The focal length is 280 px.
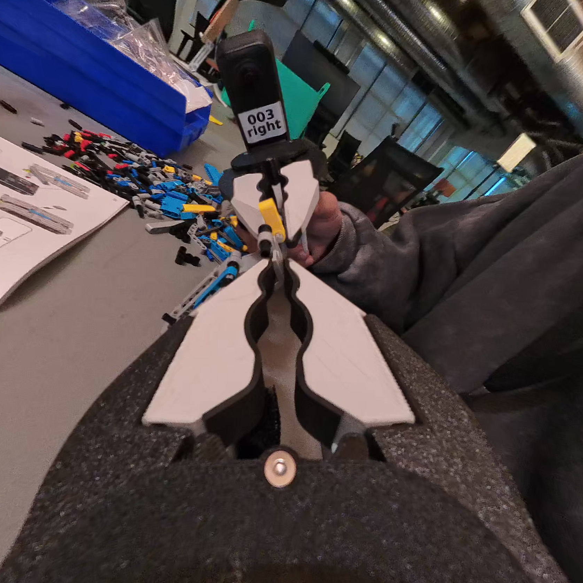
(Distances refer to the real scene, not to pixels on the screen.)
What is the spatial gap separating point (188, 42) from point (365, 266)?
405.8cm

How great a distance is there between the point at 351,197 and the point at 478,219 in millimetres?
1091

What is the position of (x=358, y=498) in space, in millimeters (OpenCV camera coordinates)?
(11, 35, 49)

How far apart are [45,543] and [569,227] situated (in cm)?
39.1

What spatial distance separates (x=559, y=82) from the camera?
307.2 centimetres

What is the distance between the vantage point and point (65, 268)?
0.682 ft

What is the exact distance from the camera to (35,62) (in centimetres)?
35.7

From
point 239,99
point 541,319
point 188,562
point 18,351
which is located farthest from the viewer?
point 541,319

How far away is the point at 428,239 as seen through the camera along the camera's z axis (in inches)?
17.31

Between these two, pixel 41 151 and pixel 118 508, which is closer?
pixel 118 508

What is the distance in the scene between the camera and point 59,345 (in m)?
0.17

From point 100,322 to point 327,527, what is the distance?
0.20m

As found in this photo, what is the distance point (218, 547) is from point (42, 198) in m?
0.31

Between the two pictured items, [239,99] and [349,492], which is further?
[239,99]

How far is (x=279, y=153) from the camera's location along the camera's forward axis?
9.60 inches

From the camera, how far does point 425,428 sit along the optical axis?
0.06m

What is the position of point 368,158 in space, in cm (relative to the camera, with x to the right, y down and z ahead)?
(40.3, -69.7, 146.8)

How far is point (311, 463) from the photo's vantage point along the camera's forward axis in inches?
2.09

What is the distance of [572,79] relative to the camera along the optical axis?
298.1 centimetres

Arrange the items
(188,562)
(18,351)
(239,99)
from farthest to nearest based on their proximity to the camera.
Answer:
1. (239,99)
2. (18,351)
3. (188,562)

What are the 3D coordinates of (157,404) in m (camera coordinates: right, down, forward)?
(-0.032, 0.027, 0.066)

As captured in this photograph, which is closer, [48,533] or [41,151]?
[48,533]

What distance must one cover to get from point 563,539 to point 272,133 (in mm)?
373
